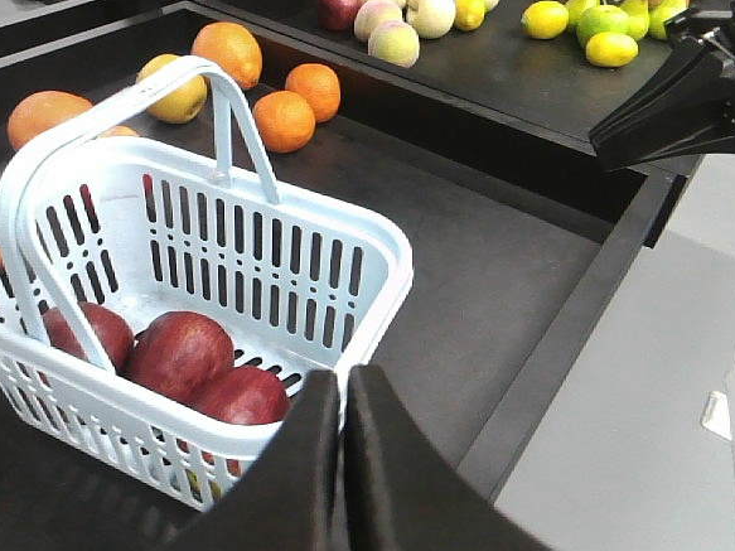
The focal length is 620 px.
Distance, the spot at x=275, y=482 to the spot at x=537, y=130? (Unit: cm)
around 69.6 centimetres

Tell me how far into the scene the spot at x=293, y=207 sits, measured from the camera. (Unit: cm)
around 44.0 centimetres

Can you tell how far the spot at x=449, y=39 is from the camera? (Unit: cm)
around 105.9 centimetres

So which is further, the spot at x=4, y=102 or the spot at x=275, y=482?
the spot at x=4, y=102

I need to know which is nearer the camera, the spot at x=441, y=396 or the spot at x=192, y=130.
the spot at x=441, y=396

